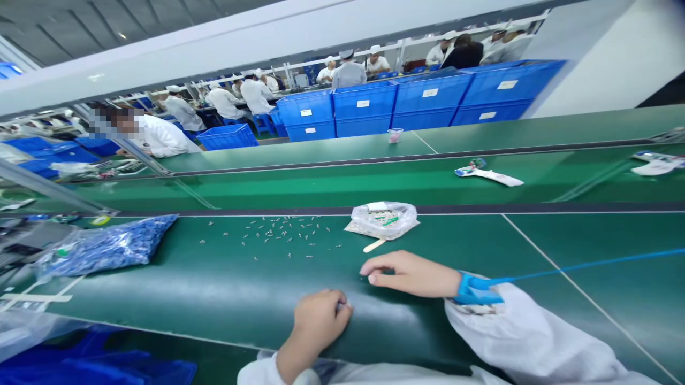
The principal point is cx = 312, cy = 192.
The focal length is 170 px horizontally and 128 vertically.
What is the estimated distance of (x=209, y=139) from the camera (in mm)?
2007

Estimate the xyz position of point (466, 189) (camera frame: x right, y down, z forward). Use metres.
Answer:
(0.542, -0.015, 0.594)

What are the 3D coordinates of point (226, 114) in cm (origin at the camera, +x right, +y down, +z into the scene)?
(-171.3, -206.5, 334.6)

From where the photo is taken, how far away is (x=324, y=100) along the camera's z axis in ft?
5.126

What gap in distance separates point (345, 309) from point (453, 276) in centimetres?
19.8

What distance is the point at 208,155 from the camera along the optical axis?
1.508 metres

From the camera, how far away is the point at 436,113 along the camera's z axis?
1611 mm

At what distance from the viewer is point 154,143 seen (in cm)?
120.2

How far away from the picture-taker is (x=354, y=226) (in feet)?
1.431

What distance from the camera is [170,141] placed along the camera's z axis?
3.944 feet

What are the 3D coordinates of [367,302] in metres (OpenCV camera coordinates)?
(0.104, 0.275, 0.319)

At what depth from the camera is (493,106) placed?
1.540 metres

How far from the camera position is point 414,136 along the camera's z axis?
0.880 m
